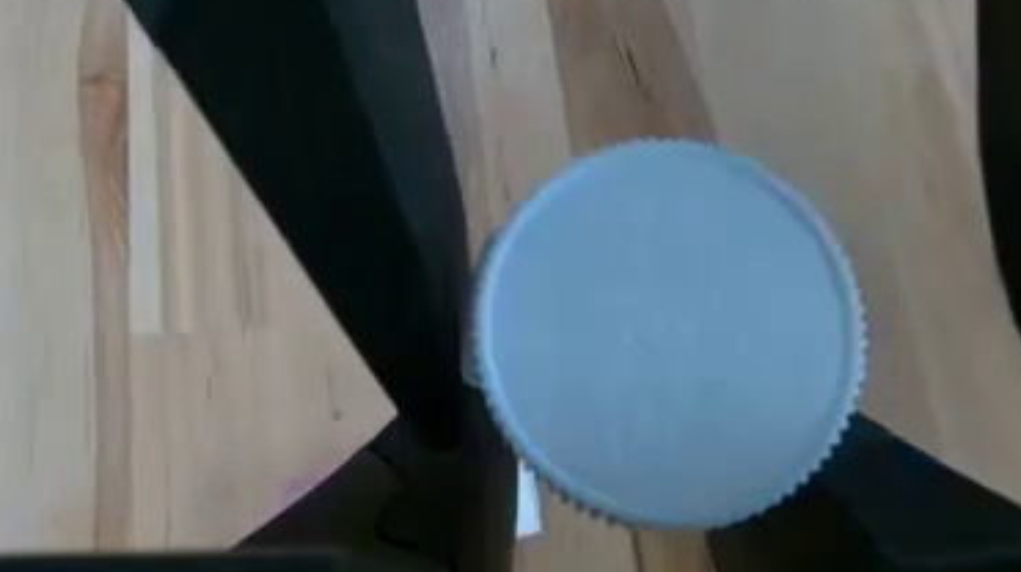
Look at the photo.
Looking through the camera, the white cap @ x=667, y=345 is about 5.9 cm away.
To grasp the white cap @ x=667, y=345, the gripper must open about 2.6 cm.
